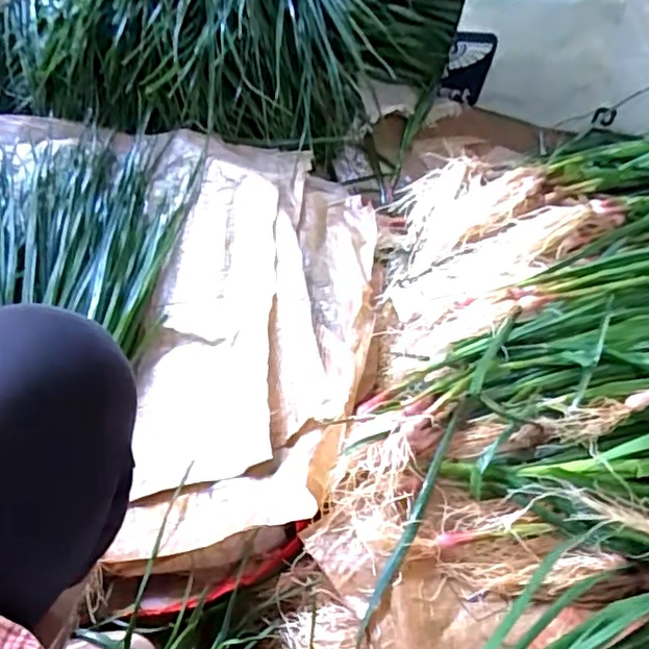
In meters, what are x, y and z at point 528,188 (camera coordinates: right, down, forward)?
(0.218, -0.142, 0.762)

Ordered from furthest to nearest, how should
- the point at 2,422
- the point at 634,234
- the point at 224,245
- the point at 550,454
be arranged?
the point at 224,245, the point at 634,234, the point at 550,454, the point at 2,422

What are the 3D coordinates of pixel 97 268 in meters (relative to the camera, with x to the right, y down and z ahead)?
(-0.296, -0.068, 0.786)

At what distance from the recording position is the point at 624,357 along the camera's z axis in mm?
550

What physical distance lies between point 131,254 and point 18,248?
14.2cm

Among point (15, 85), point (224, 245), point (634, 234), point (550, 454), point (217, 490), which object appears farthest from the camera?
point (15, 85)

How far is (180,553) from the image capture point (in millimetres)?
563

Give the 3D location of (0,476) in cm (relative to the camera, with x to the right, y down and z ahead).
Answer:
(-18.0, 8.4, 31.5)

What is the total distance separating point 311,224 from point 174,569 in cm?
49.0

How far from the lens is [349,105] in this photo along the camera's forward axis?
108.5 centimetres

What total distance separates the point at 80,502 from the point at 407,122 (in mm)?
946

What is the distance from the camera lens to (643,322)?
0.574m

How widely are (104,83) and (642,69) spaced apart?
0.827 meters

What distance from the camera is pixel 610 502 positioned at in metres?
0.485

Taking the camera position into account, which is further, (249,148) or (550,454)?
(249,148)

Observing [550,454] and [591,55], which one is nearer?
[550,454]

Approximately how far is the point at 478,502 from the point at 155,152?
65.7 centimetres

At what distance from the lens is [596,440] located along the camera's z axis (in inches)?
20.36

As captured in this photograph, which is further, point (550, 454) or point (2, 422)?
point (550, 454)

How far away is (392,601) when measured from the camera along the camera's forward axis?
0.445 metres

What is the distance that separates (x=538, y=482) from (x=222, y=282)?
1.465 feet

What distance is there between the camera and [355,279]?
0.794 m

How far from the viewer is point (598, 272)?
628 millimetres
